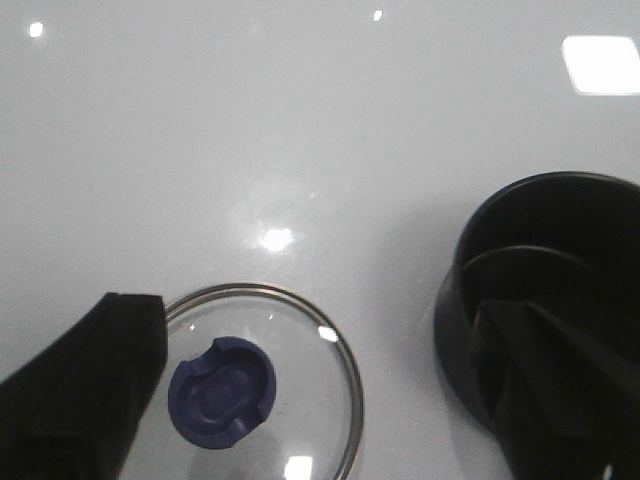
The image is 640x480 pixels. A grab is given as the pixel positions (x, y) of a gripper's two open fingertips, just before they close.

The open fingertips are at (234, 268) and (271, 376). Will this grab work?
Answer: No

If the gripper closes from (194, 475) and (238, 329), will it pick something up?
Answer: Yes

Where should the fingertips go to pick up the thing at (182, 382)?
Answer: [[169, 449], [284, 355]]

